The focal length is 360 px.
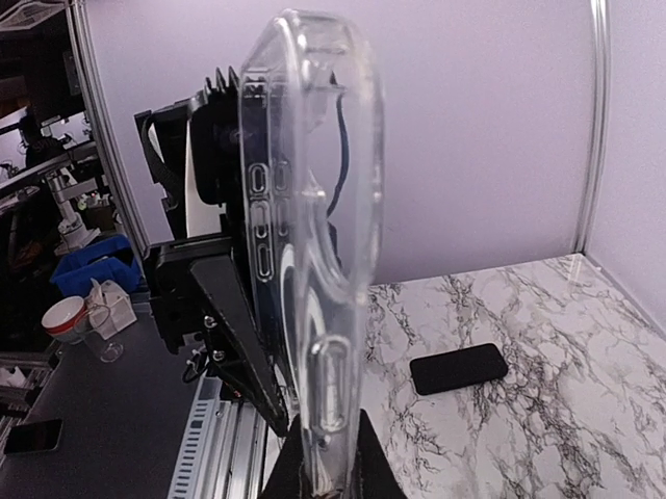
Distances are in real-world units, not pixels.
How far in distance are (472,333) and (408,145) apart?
1.180 feet

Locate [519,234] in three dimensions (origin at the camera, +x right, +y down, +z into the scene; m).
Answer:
(0.449, -0.029, 0.742)

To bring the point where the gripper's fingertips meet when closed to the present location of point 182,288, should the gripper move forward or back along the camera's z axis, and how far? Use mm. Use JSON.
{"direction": "forward", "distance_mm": 64}

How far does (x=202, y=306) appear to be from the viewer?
14.3 centimetres

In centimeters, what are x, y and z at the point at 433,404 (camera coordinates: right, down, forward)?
(15.4, 22.3, 45.9)

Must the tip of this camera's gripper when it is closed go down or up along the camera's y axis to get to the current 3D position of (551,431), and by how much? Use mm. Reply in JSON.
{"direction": "down", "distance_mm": 196}

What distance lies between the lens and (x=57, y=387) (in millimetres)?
546

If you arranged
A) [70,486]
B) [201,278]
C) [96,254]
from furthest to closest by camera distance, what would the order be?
[96,254], [70,486], [201,278]

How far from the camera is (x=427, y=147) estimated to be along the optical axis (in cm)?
64.4

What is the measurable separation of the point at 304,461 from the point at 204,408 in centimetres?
51.2

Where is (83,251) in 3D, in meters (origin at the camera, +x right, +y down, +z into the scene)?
(-0.674, 0.011, 0.852)

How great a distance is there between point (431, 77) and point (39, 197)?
347.4 centimetres

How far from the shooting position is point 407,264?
2.486ft

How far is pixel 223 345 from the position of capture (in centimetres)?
15.8

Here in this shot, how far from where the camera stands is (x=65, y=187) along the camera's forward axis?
710mm

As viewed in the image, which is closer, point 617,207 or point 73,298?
point 617,207

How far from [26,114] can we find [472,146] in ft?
12.32

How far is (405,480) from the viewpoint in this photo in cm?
36.5

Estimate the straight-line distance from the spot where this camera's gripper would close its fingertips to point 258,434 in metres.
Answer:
0.43

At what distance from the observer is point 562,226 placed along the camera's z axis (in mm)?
738

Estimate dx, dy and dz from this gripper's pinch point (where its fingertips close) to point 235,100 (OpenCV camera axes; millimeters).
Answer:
(-36, -110, 38)

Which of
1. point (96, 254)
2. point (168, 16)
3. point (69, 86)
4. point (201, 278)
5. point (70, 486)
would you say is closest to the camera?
point (201, 278)

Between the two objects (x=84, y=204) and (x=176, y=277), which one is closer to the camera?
(x=176, y=277)

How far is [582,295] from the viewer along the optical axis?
587mm

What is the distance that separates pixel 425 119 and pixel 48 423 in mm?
892

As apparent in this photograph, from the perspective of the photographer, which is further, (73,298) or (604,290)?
(73,298)

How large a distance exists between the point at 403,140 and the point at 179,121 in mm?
514
